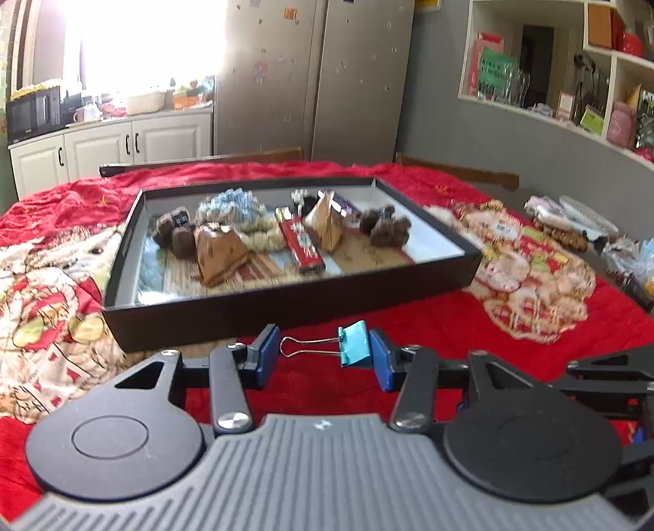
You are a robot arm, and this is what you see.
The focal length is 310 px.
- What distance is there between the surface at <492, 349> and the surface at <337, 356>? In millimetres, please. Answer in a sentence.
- The surface at <492, 349> and the surface at <337, 356> are 130 mm apart.
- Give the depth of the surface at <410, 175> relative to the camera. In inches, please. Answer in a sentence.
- Measured from the camera, the surface at <410, 175> is 23.7 in away.
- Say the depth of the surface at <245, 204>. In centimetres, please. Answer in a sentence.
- The camera sees the surface at <245, 204> at a depth of 30.0 cm.
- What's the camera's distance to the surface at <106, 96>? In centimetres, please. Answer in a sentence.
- Along the camera's viewing axis, the surface at <106, 96> is 135.6 cm out.
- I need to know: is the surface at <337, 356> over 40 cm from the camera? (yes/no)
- no
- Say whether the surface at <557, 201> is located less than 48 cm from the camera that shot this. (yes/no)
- no
